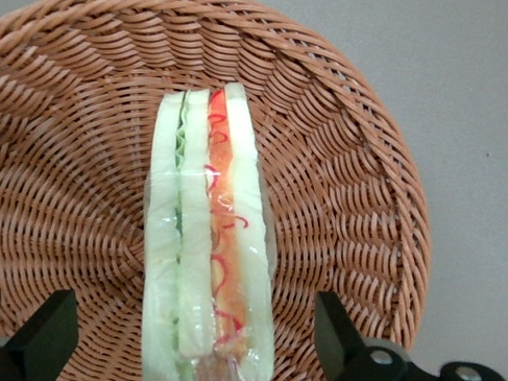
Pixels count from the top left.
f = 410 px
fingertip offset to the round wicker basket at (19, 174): 0.11 metres to the left, then 0.03 metres up, then 0.09 metres forward
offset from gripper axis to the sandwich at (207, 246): 0.00 metres to the right, then 0.02 metres up
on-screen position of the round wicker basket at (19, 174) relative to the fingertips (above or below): above
